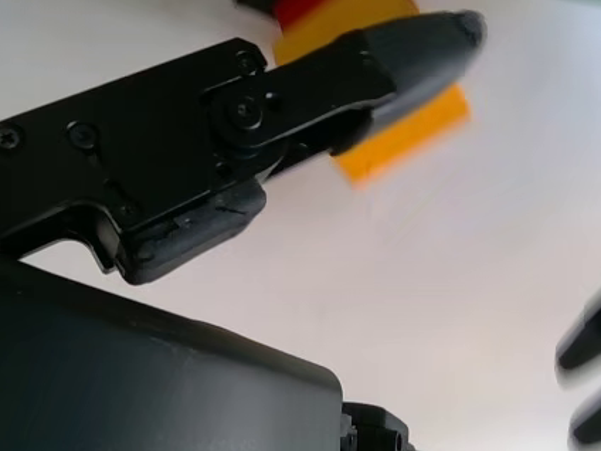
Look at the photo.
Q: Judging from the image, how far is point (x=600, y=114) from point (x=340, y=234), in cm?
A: 16.4 cm.
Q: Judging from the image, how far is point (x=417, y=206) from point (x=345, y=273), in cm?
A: 6.5 cm.
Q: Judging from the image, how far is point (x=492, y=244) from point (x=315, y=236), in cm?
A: 12.3 cm.
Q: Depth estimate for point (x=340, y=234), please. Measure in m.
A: 0.344 m.
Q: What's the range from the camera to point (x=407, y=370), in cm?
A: 44.0 cm.
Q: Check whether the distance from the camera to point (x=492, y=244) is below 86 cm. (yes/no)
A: Yes.
